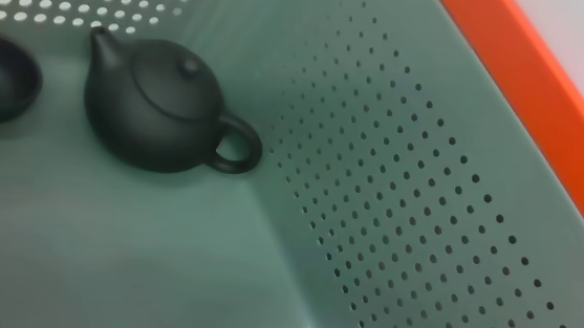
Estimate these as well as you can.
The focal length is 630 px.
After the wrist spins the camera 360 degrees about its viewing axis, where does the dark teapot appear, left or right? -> Left
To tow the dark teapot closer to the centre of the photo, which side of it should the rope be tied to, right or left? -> Right
